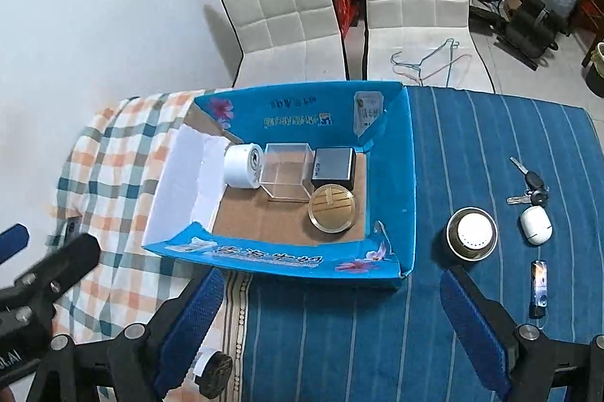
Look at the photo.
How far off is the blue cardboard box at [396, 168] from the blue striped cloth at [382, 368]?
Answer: Approximately 25.1 centimeters
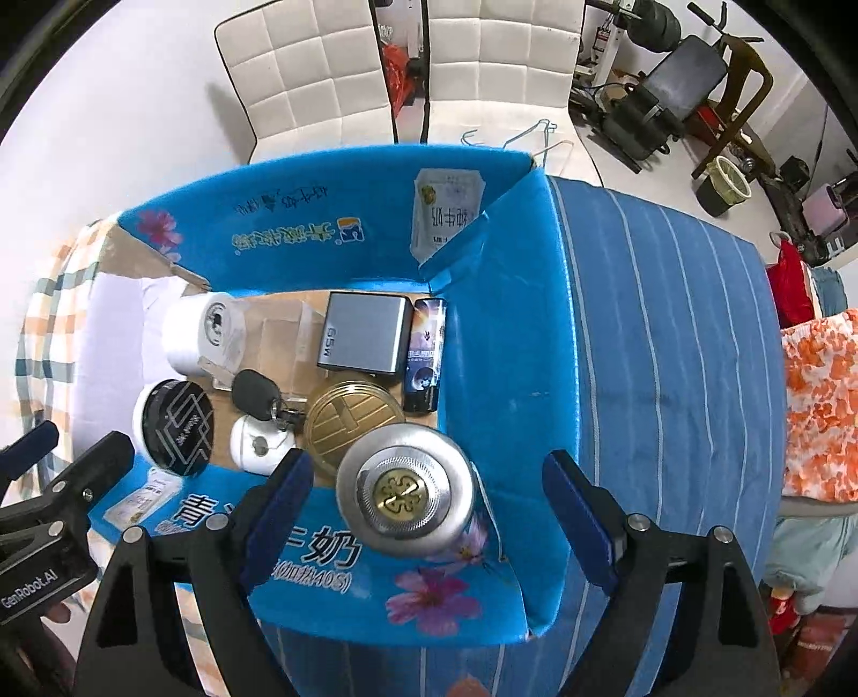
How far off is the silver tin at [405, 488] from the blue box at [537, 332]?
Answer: Approximately 9.2 centimeters
